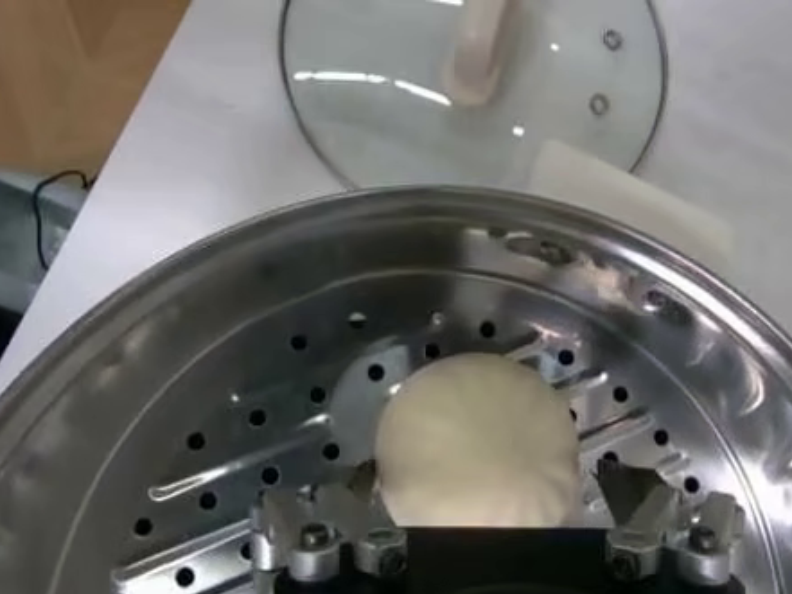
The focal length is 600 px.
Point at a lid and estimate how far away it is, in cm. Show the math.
Position in the image: (437, 85)
Edges: (290, 93), (661, 93)
Size in the image = 661 - 290 = 371 px
True size ≈ 27.4 cm
Depth = focal length × true size / size in the image = 600 × 27.4 / 371 = 44.3 cm
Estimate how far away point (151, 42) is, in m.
1.253
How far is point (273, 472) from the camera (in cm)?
24.8
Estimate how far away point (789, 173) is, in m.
0.454
